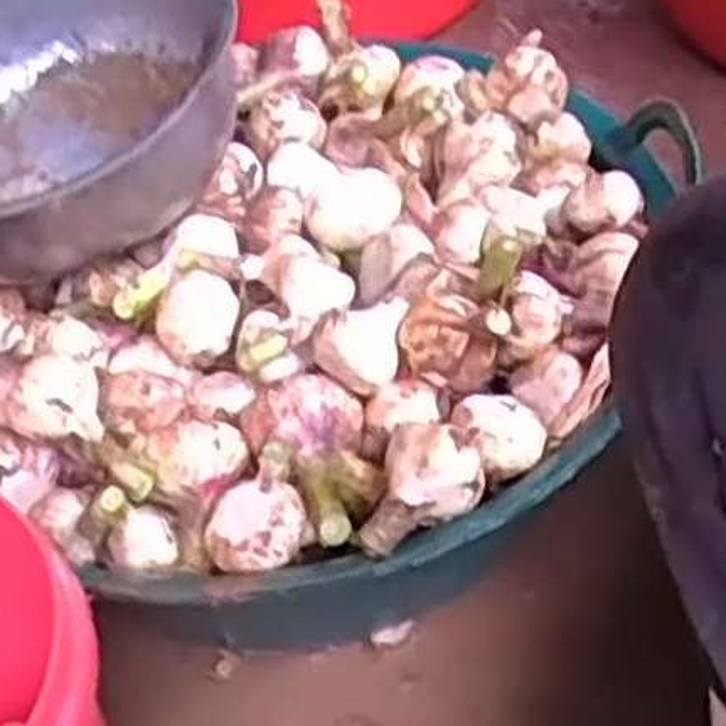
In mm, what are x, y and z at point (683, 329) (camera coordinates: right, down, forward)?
(92, -10, 350)

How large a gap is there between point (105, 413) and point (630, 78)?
0.79 m

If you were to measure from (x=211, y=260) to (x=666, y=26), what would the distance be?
704mm

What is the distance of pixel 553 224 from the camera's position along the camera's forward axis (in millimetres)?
828

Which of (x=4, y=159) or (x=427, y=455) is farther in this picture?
(x=4, y=159)

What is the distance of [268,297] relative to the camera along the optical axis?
0.74m

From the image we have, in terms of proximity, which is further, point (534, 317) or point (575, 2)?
point (575, 2)

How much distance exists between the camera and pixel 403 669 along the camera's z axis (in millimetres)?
774

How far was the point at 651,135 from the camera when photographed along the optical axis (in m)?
0.84

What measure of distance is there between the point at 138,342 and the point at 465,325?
0.647 ft

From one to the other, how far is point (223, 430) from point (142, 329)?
11.1 cm

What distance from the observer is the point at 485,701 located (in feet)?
2.46

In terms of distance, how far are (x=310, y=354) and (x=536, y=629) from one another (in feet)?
0.80

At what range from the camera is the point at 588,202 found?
0.79 m

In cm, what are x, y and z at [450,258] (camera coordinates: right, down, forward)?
(5.5, -6.6, 77.4)

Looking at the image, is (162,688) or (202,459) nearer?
(202,459)

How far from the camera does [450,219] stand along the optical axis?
2.529 feet

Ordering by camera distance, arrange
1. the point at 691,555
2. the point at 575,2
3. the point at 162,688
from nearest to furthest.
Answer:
1. the point at 691,555
2. the point at 162,688
3. the point at 575,2

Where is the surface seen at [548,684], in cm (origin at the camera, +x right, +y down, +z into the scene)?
(11.7, 20.3, 76.0)

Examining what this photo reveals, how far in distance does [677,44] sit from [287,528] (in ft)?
2.64

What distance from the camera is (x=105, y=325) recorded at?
2.450 ft

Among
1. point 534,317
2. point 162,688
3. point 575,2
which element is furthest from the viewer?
point 575,2

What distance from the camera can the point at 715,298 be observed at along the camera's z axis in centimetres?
34.2
